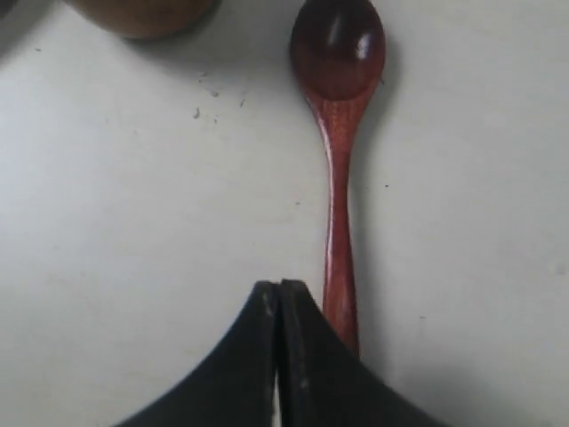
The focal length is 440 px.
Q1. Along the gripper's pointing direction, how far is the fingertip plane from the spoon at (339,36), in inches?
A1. I'd say 3.8 in.

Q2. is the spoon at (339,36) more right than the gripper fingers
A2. Yes.

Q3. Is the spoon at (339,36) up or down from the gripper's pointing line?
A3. Move up.

